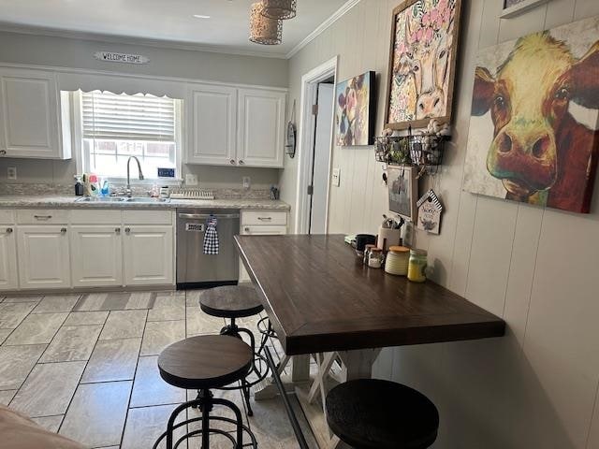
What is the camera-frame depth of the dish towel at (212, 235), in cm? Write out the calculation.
Opposite edges: (211, 215), (210, 255)
Actual size parallel to the image plane ≈ 39.1 cm
Size in pixels = √((211 − 210)² + (255 − 215)²) = 40 px
Focal length ≈ 420 px
Depth = focal length × actual size / size in pixels = 420 × 39.1 / 40 = 410.6 cm
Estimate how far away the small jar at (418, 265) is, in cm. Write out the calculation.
Opposite edges: (419, 249), (416, 282)
Actual size parallel to the image plane ≈ 14.2 cm
Size in pixels = √((419 − 416)² + (282 − 249)²) = 33 px
Depth = focal length × actual size / size in pixels = 420 × 14.2 / 33 = 180.7 cm
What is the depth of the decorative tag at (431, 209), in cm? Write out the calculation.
Opposite edges: (430, 189), (430, 233)
Actual size parallel to the image plane ≈ 19.7 cm
Size in pixels = 233 − 189 = 44 px
Depth = focal length × actual size / size in pixels = 420 × 19.7 / 44 = 188.0 cm
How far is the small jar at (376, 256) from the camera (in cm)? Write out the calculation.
Opposite edges: (375, 247), (375, 268)
Actual size parallel to the image plane ≈ 9.9 cm
Size in pixels = 268 − 247 = 21 px
Depth = focal length × actual size / size in pixels = 420 × 9.9 / 21 = 198.0 cm
